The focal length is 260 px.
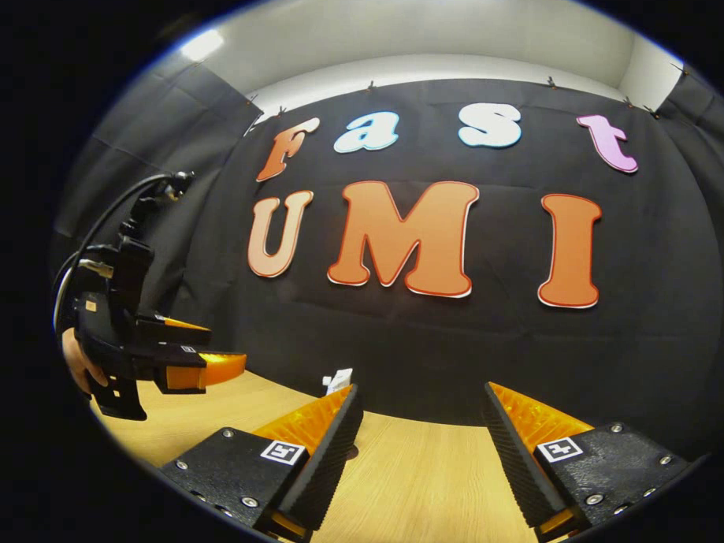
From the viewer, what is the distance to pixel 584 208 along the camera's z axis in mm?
374

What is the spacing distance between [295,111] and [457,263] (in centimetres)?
100.4

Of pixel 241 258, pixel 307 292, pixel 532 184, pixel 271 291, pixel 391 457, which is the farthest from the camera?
pixel 241 258

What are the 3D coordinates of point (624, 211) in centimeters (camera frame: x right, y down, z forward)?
(58.0, -17.1, 32.0)

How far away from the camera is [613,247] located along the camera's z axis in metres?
0.336

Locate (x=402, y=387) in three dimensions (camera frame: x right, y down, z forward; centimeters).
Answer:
(8.4, 31.7, 54.5)

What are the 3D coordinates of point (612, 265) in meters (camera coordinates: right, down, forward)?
(0.521, -0.021, 0.335)

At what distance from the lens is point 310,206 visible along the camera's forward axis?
0.703m

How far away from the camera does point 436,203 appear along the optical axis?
1.755 feet

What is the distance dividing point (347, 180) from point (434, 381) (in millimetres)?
628

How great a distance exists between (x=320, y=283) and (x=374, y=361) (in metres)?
0.262

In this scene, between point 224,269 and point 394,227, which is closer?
point 394,227

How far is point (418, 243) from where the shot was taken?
0.542 m

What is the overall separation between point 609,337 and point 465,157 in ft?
1.956

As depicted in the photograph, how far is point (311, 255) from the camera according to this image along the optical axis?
0.675m

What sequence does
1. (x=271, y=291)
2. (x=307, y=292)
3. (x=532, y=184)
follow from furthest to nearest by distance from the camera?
(x=271, y=291)
(x=307, y=292)
(x=532, y=184)

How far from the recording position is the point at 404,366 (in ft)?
1.781

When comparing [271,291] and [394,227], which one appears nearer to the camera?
[394,227]

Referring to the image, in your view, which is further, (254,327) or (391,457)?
(254,327)

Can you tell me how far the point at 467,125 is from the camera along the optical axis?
53.4 centimetres

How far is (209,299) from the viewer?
33.63 inches

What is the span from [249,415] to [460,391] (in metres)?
0.513

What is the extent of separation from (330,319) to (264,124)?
3.440ft
